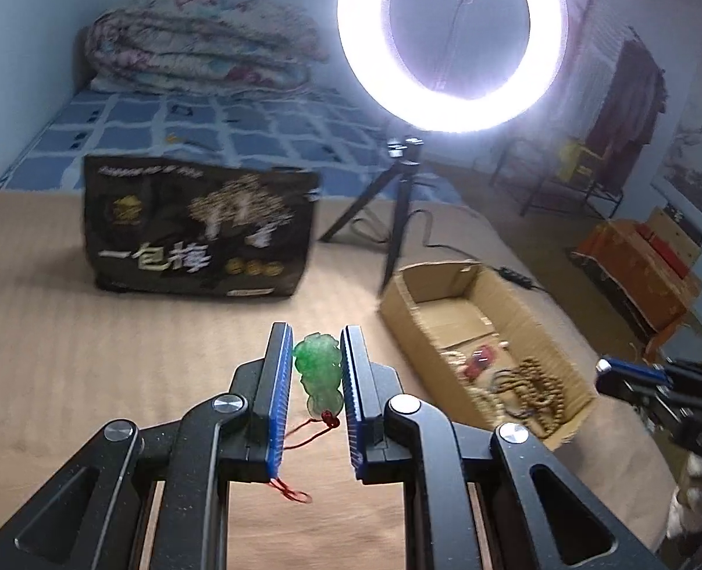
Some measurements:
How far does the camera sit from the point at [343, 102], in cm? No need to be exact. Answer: 126 centimeters
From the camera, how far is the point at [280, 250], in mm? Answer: 359 millimeters
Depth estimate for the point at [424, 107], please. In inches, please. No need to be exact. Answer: 14 inches
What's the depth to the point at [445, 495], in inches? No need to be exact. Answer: 2 inches
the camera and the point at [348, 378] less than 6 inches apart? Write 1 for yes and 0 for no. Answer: 1
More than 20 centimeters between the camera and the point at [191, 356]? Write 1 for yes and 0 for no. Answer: 1
